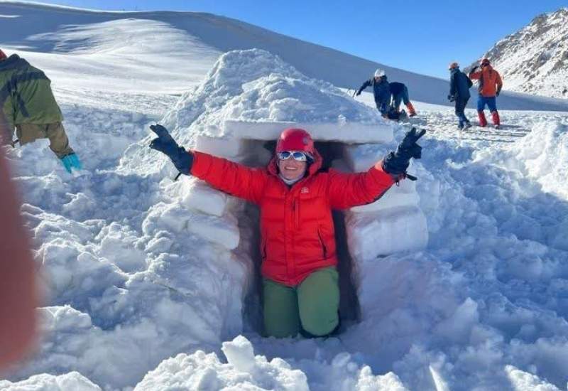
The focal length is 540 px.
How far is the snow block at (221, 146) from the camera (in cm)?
359.0
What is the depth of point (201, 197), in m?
3.328
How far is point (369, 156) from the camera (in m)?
3.635
